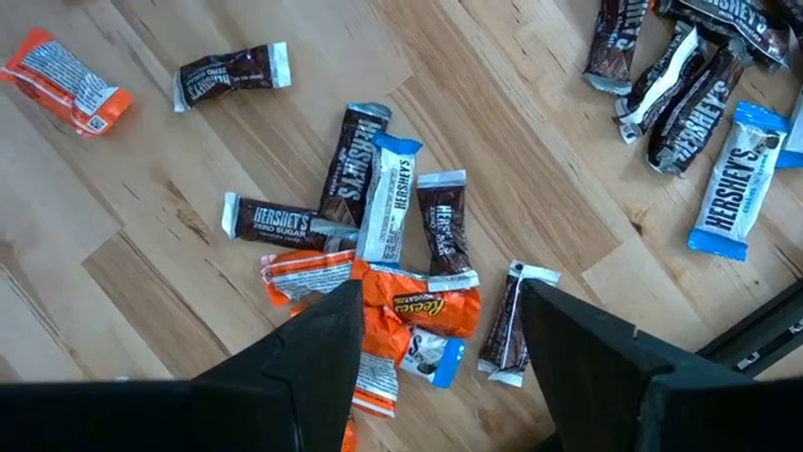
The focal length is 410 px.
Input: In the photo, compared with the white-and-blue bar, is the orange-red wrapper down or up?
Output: down
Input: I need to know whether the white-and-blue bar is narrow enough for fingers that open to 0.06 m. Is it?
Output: yes
